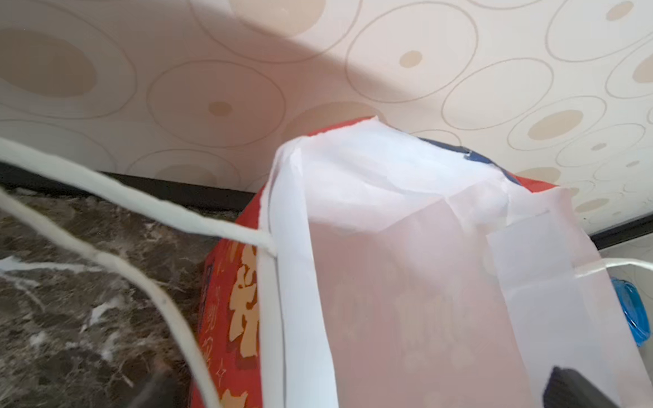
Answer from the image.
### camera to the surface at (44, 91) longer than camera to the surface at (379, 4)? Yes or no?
yes

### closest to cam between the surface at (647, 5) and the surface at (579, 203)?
the surface at (647, 5)

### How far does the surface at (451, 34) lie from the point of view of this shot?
26.3 cm

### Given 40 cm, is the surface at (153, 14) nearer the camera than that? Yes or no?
yes

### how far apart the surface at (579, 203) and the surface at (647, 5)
45.9 cm

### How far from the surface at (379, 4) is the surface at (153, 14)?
13.9 cm

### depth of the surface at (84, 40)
24.1 cm

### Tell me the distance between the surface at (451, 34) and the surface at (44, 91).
28.8 cm

